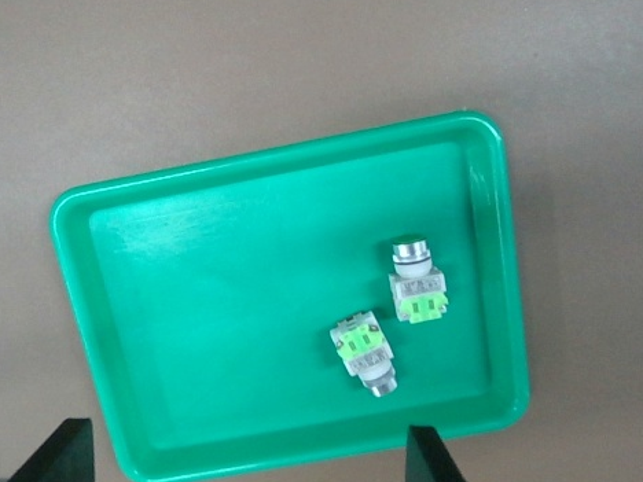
Give me the range from the camera to pixel <96, 371>. Roughly is fine. Don't use digits.
Forty centimetres
When you look at this photo, can you tell me which of the two, pixel <525, 316> or pixel <35, 41>, is positioned farther away from the camera that took it?
Pixel <525, 316>
Between pixel <231, 94> and pixel <525, 316>, what's the distance? Roughly is fine. Don't use digits.
Twenty-nine centimetres
What is the Euclidean distance between pixel <454, 426> and pixel <96, 371>? Roughly is fine. Don't use digits.
Twenty-nine centimetres
Depth estimate for pixel <208, 298>, please. Roughly is fine. Don't use digits.
Forty-two centimetres
